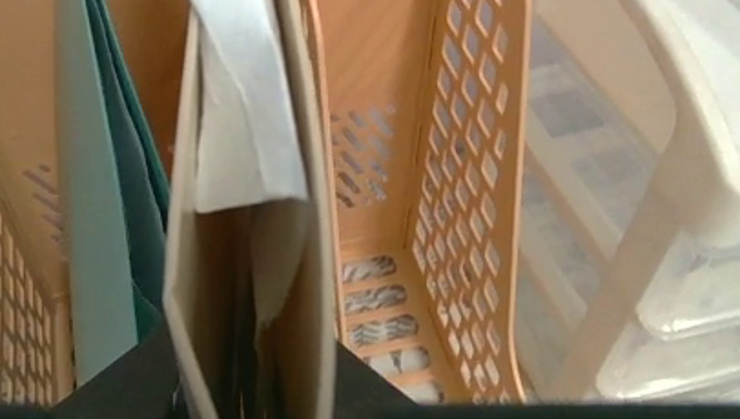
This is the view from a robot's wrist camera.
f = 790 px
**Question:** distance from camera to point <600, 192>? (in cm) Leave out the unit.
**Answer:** 37.2

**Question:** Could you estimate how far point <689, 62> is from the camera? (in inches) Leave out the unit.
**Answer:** 11.7

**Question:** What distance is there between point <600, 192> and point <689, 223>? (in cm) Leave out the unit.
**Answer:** 6.2

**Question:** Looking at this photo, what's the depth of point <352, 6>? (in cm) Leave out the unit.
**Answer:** 37.8

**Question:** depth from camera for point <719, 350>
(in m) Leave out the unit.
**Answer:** 0.403

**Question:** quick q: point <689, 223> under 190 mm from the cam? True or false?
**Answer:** False

